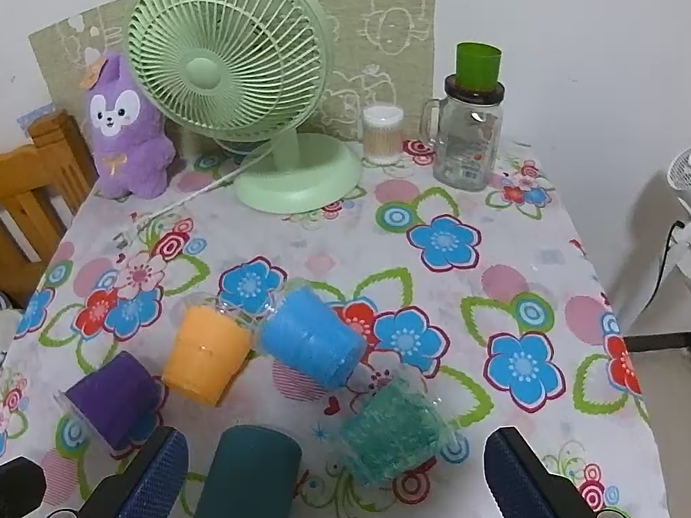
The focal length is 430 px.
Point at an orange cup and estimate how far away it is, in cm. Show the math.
Location: (212, 345)
Opposite edges: (186, 395), (226, 315)
Size in the image = sqrt((226 - 186)^2 + (395 - 315)^2) = 89 px
Physical size: about 7.4 cm
Distance = focal length * physical size / size in the image = 430 * 7.4 / 89 = 35.8 cm
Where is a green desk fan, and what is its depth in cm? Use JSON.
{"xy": [227, 38], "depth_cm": 30.0}
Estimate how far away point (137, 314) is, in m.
0.44
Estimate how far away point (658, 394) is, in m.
1.06
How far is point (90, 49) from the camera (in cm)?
46.6
